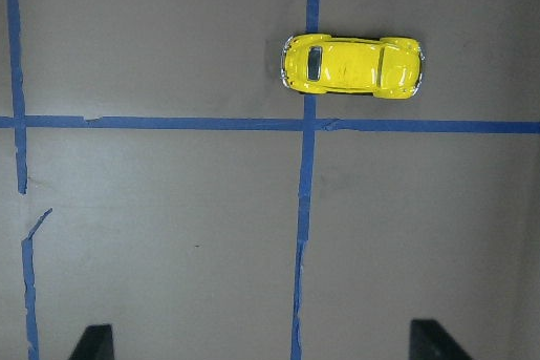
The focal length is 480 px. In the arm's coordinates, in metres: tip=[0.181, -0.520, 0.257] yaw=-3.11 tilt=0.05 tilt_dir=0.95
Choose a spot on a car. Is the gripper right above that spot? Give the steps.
Car: pixel (319, 62)
Where the gripper would land: (246, 183)
Error right in the image ≈ 0.056 m
Error up in the image ≈ 0.100 m
Image right, in the arm's axes = (cos(yaw), sin(yaw)) = (cos(-3.11), sin(-3.11)) = (-1.000, -0.032)
Image up, in the arm's axes = (-sin(yaw), cos(yaw)) = (0.032, -1.000)
Move = error right × image right + error up × image up = 0.056 × (-1.000, -0.032) + 0.100 × (0.032, -1.000) = (-0.053, -0.102) m
Target = tip + move = (0.181, -0.520) + (-0.053, -0.102) = (0.128, -0.622) m
Distance to move = √((-0.053)² + (-0.102)²) = 0.115 m
Lined up (within 0.02 m)? 0.115 ≥ 0.02, so no
